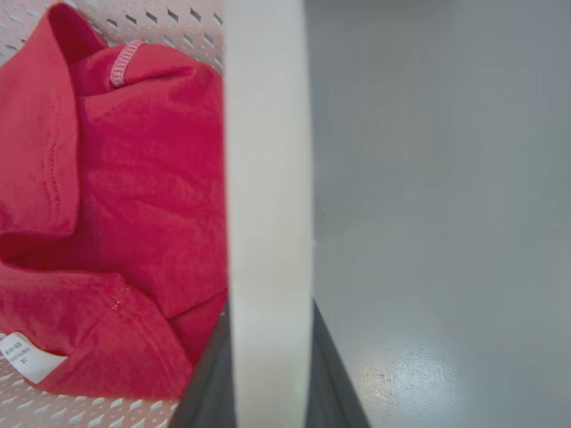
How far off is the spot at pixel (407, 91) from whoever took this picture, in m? About 0.224 metres from the camera.
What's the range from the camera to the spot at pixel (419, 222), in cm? I'd say 20.5 centimetres.
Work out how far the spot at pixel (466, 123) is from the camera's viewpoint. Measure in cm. I'd say 21.2 centimetres.
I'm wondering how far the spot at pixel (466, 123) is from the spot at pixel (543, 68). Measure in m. Straight line: 0.059 metres.
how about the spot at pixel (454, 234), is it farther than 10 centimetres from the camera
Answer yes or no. Yes
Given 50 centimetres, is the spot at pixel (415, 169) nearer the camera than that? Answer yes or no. Yes
